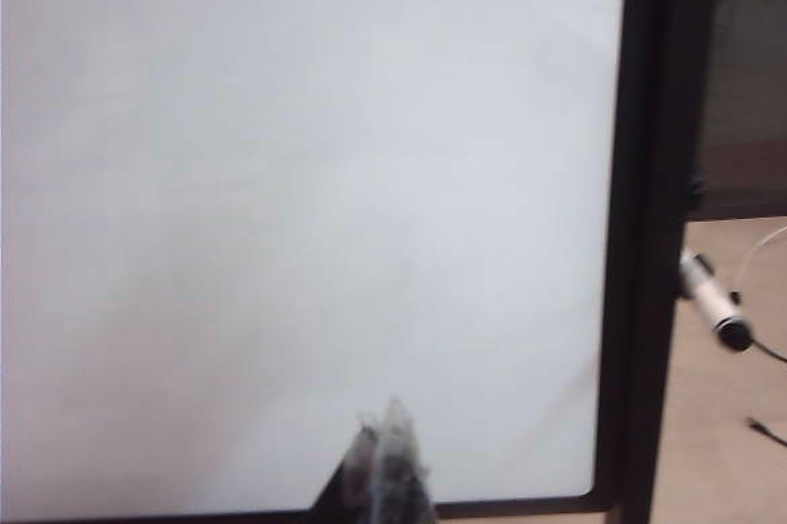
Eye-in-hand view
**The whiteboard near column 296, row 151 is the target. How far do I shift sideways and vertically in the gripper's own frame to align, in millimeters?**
67 millimeters left, then 57 millimeters down

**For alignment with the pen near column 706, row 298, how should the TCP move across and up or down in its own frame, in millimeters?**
138 millimeters right, then 117 millimeters down

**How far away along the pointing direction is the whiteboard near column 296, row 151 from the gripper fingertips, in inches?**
~8.4 inches

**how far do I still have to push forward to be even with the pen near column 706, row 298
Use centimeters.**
~17.4 centimeters

